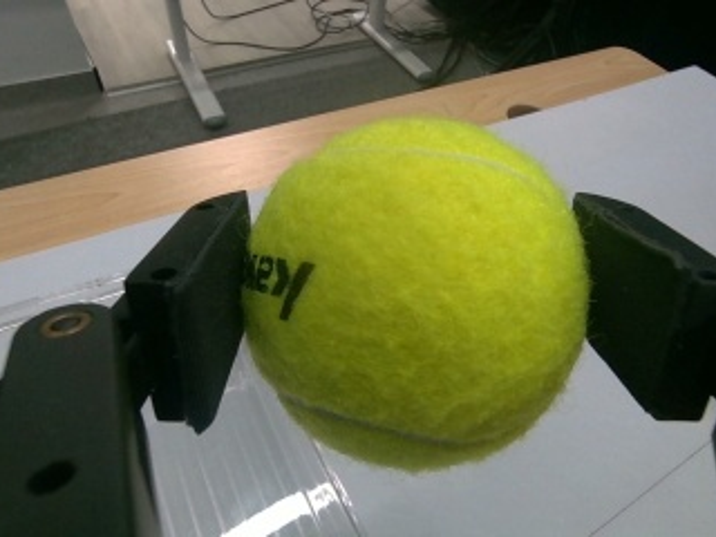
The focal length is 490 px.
<question>What's the range from the camera to point (x=198, y=365)? Roughly is fine.</question>
<answer>Around 8 cm</answer>
<question>Let me know the depth of point (x=511, y=488). Roughly is fine.</question>
<answer>Around 24 cm</answer>
<question>distance from camera to point (x=135, y=50)? Roughly is fine.</question>
<answer>Around 184 cm</answer>
<question>How far off is point (x=330, y=291) from whoever took this picture? Roughly is fine.</question>
<answer>Around 8 cm</answer>
<question>how about point (x=502, y=500), is it farther than 10 cm from the camera</question>
<answer>Yep</answer>
<question>What is the distance between the camera and point (x=162, y=34)? Roughly is fine.</question>
<answer>Around 193 cm</answer>
<question>Point (x=283, y=34) closer than 300 cm to the lens?</question>
<answer>Yep</answer>
